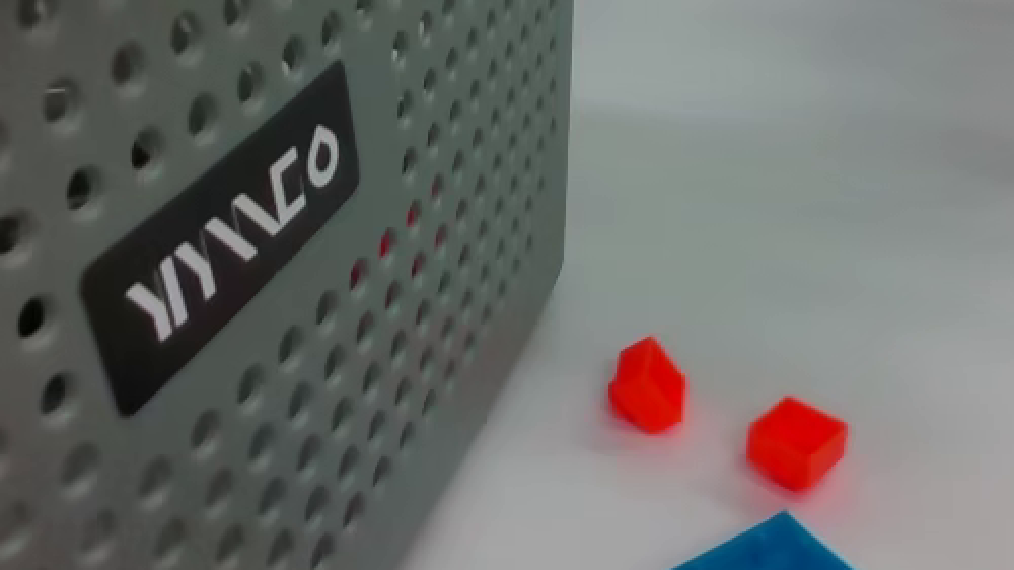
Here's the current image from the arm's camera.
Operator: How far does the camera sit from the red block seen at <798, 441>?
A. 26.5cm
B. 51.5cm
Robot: A
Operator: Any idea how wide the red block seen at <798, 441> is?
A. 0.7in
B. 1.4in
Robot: A
